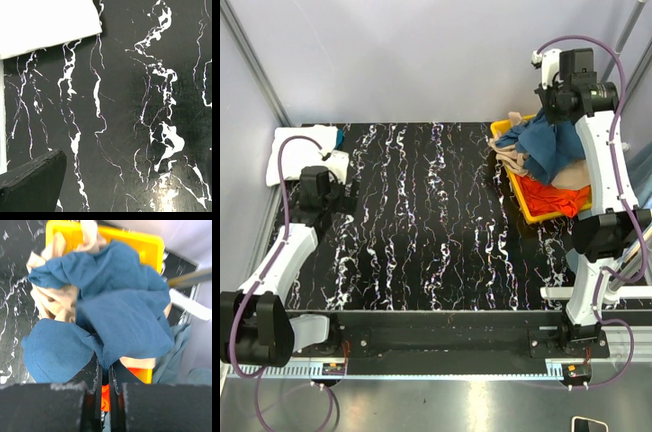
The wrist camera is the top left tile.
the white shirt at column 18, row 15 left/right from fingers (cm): left: 15.7
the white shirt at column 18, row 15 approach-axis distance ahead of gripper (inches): 9.0
